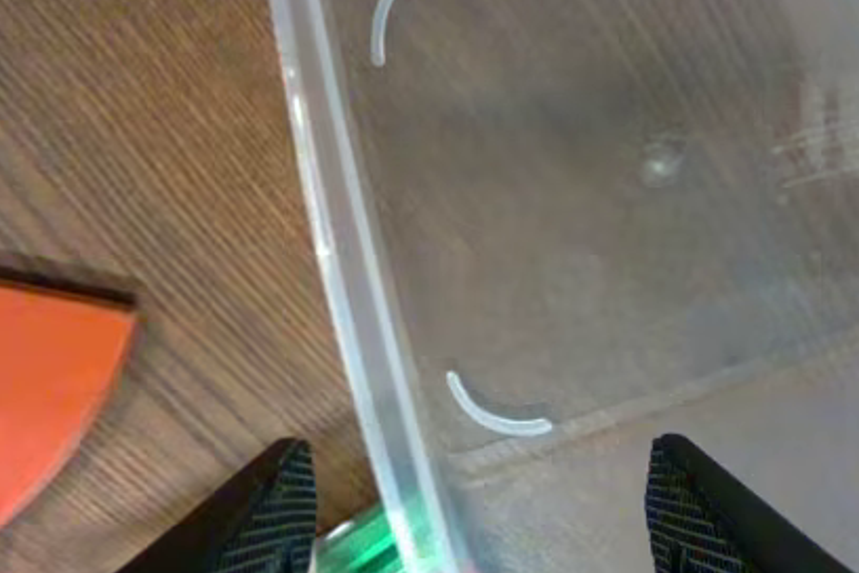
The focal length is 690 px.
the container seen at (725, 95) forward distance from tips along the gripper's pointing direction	14 cm.
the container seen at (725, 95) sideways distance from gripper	Right by 8 cm.
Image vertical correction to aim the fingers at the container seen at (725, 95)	Up.
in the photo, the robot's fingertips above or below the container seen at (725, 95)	Below.
